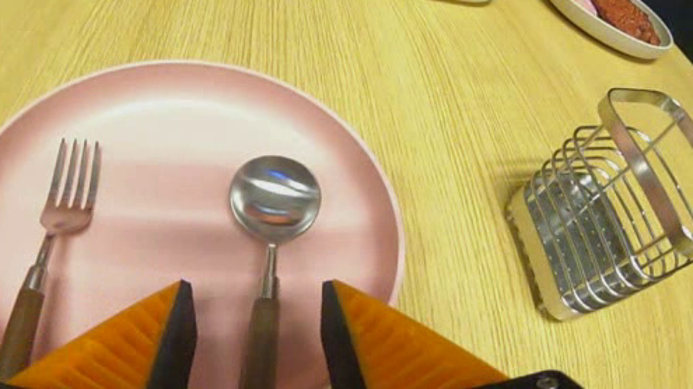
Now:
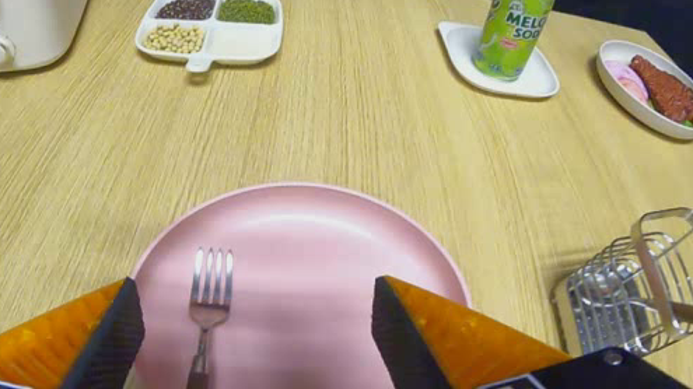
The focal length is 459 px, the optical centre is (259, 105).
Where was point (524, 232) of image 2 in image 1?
[464, 135]
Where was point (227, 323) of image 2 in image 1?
[88, 230]
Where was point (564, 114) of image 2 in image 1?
[505, 20]
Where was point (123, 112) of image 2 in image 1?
[9, 14]
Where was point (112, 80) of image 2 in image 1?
out of view
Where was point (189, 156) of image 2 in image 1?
[70, 50]
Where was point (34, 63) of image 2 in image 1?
out of view
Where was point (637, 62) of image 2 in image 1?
out of view
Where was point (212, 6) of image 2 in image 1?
out of view
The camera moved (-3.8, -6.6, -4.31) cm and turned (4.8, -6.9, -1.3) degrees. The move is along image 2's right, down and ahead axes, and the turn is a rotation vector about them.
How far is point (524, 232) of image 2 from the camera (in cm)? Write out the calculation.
Match in image 1: (464, 135)
Lens distortion: too large to triangulate
Depth ≈ 29.8 cm
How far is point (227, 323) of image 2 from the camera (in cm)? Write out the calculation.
Match in image 1: (88, 230)
Lens distortion: too large to triangulate
Depth ≈ 23.9 cm
